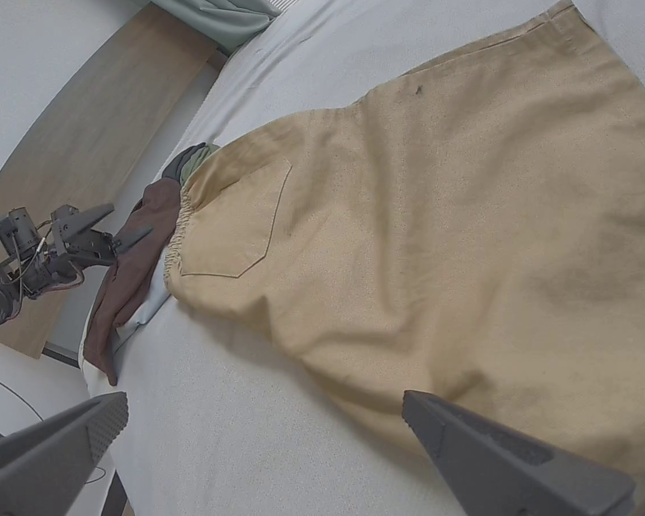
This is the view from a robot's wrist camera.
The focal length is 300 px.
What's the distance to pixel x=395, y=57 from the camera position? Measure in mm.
It's roughly 286 mm from the lens.

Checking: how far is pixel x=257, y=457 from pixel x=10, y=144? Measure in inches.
About 45.3 in.

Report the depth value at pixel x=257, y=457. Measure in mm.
178 mm, roughly.

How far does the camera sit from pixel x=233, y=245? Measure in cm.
Depth: 24.5 cm.

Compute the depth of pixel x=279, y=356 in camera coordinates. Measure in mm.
213 mm.

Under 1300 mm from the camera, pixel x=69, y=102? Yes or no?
Yes.

